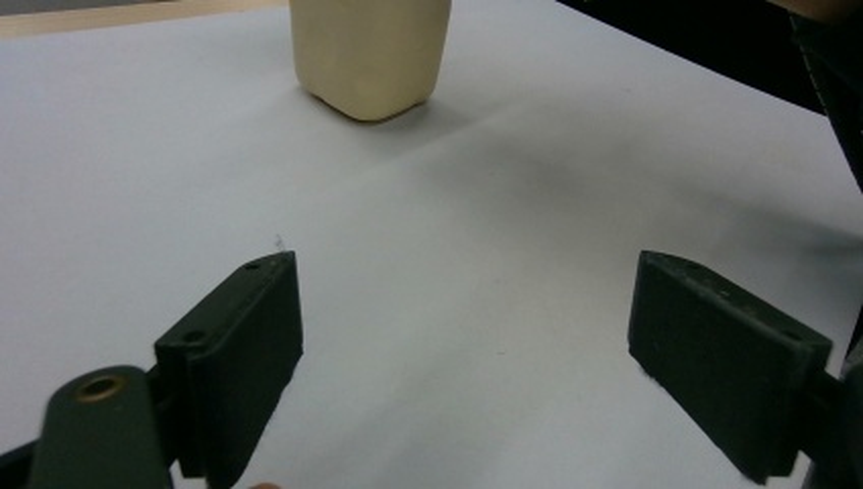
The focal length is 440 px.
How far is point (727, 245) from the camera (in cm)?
27.7
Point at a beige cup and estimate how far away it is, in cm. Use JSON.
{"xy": [367, 41], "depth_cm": 25.6}
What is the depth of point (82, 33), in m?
0.328
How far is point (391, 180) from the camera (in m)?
0.267
